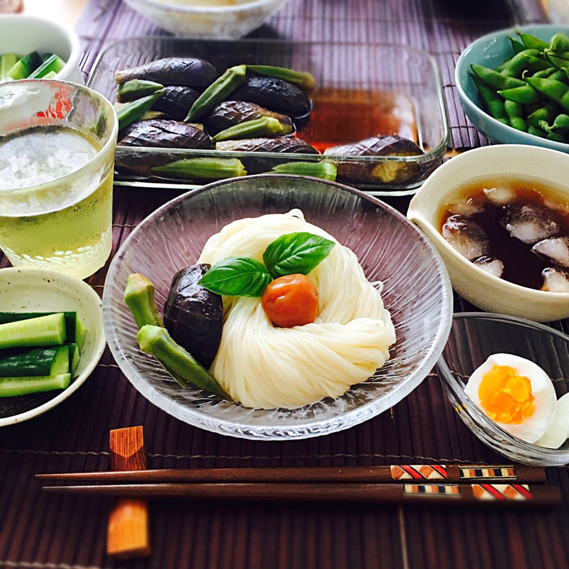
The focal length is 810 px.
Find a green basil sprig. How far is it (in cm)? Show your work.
Position in the image: (275, 263)
Opposite edges: (203, 288), (333, 242)
Apparent span = sqrt((333 - 203)^2 + (288 - 242)^2) = 138 px
True span: about 6.6 cm
Depth = focal length * true span / apparent span = 810 * 6.6 / 138 = 38.7 cm
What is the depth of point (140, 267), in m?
0.412
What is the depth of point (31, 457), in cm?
38.8
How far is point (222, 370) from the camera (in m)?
0.385
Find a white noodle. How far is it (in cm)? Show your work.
Position in the image: (298, 347)
Opposite edges: (239, 219), (338, 395)
Apparent span = sqrt((338 - 239)^2 + (395 - 219)^2) = 202 px
True span: about 9.6 cm
Depth = focal length * true span / apparent span = 810 * 9.6 / 202 = 38.5 cm
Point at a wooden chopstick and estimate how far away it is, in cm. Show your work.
Position in the image: (338, 494)
Opposite edges: (47, 490), (557, 494)
Apparent span = sqrt((557 - 47)^2 + (494 - 490)^2) = 510 px
True span: about 22.7 cm
Depth = focal length * true span / apparent span = 810 * 22.7 / 510 = 36.1 cm
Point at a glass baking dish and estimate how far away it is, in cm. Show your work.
Position in the image: (334, 116)
Opposite edges: (87, 82), (445, 116)
Apparent span = sqrt((445 - 87)^2 + (116 - 82)^2) = 360 px
True span: about 25.5 cm
Depth = focal length * true span / apparent span = 810 * 25.5 / 360 = 57.4 cm
